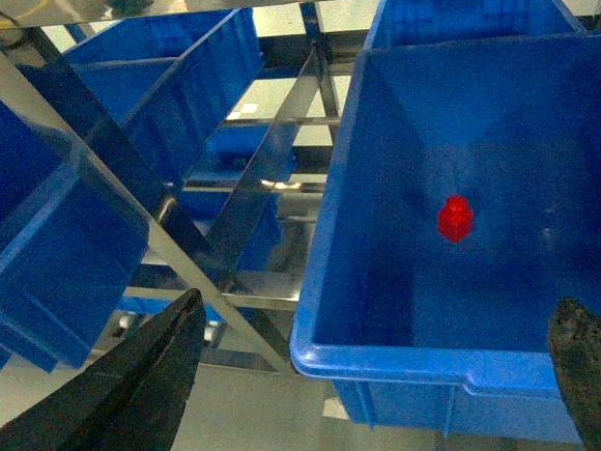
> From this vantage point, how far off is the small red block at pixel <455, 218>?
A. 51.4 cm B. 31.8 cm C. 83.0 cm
A. 51.4 cm
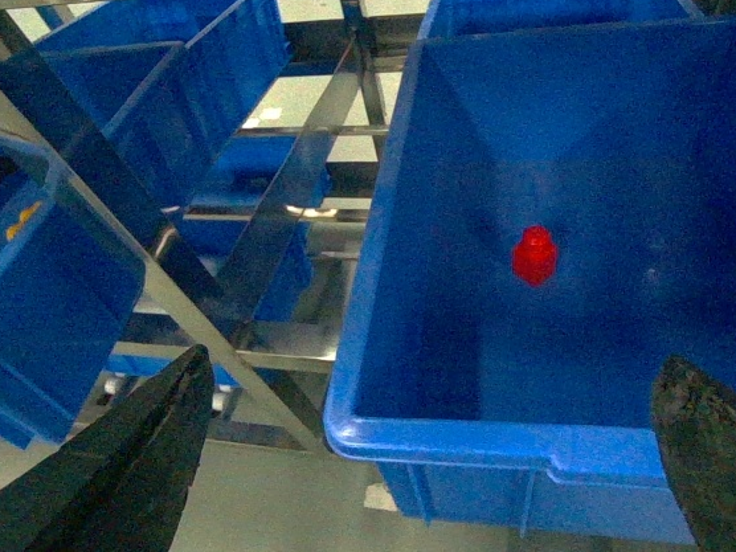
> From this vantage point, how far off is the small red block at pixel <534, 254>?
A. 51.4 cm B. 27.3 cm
A. 51.4 cm
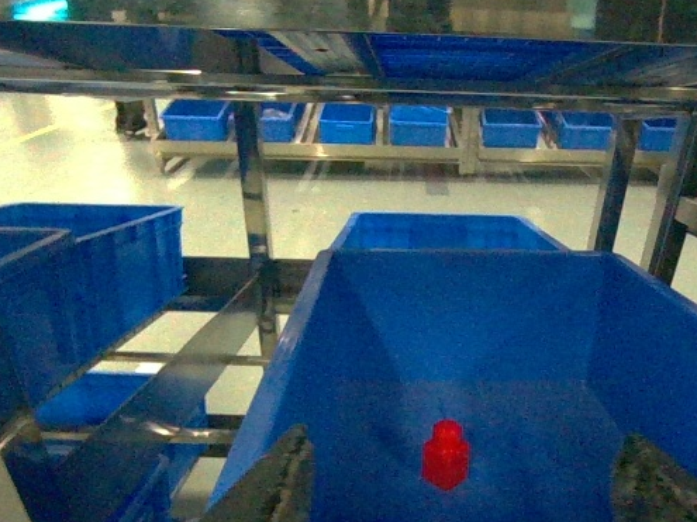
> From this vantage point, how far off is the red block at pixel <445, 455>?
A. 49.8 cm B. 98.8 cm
A. 49.8 cm
